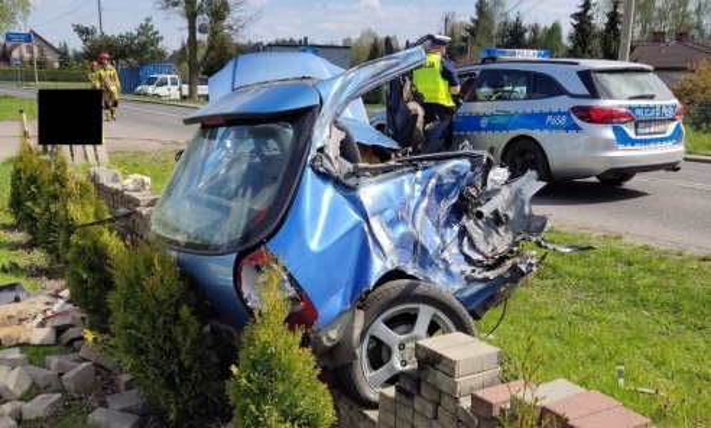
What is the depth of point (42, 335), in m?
4.941
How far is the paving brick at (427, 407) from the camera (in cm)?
283.3
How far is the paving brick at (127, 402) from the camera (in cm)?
374.2
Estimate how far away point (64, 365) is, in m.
4.379
